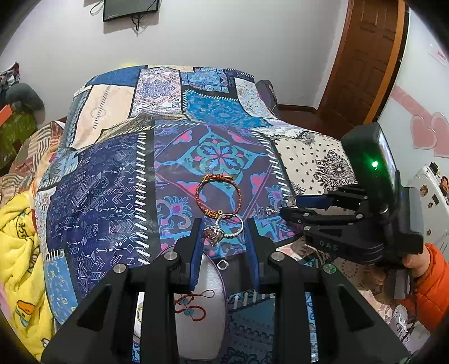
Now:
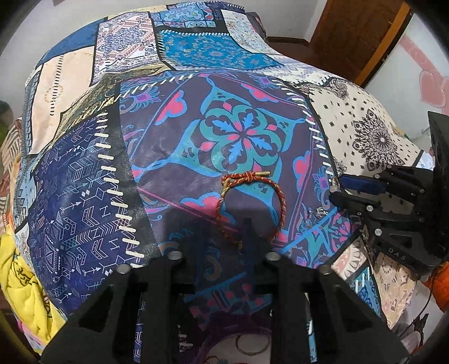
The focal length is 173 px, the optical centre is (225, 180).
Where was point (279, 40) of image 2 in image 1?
[289, 108]
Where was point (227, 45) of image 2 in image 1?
[234, 109]
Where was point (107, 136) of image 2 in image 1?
[144, 143]
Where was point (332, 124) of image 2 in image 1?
[291, 159]
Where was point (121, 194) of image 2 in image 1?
[144, 173]
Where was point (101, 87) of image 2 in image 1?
[140, 120]
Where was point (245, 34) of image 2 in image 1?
[251, 101]
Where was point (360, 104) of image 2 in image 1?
[323, 147]
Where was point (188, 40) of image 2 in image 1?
[205, 101]
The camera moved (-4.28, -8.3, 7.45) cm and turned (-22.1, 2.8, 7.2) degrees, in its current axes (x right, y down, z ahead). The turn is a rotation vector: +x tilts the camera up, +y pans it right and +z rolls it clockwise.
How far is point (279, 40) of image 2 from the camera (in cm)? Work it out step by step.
In image 1: (289, 108)
Lens distortion: too large to triangulate
Estimated depth ~ 132.3 cm
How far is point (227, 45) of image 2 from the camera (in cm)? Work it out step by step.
In image 1: (234, 109)
Lens distortion: too large to triangulate
Estimated depth ~ 36.2 cm
